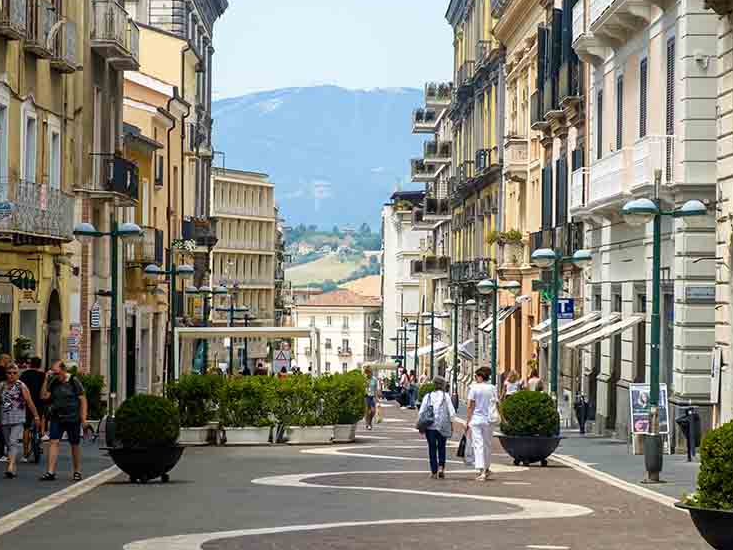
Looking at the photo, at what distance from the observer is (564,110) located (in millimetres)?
54204

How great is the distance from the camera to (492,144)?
78.6m

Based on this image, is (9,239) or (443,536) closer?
(443,536)

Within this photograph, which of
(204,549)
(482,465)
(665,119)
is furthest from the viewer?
(665,119)

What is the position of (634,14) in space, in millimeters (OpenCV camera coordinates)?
(5300, -5151, 40286)

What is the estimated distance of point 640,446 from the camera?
120 feet

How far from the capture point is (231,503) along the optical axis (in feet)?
79.0

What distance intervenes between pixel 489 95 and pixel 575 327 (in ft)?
107

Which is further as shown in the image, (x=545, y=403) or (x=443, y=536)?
(x=545, y=403)

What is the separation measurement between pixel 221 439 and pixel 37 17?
928 cm

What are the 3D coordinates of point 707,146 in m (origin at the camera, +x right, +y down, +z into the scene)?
(6.11, -2.30, 36.51)

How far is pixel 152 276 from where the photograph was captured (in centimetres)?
6293

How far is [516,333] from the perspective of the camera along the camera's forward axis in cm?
6923

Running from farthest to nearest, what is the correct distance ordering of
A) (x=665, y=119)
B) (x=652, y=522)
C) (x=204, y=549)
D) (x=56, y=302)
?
(x=56, y=302), (x=665, y=119), (x=652, y=522), (x=204, y=549)

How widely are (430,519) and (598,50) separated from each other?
84.4 ft

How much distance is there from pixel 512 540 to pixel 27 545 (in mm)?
4627

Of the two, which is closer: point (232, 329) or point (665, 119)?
point (665, 119)

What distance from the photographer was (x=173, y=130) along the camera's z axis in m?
74.8

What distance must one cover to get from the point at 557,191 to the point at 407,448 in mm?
17923

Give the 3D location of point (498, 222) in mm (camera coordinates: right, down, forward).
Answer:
(4841, -1925, 74802)

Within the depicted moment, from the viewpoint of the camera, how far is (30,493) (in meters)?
25.1

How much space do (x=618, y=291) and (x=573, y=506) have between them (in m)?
20.9

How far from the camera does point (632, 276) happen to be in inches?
1690
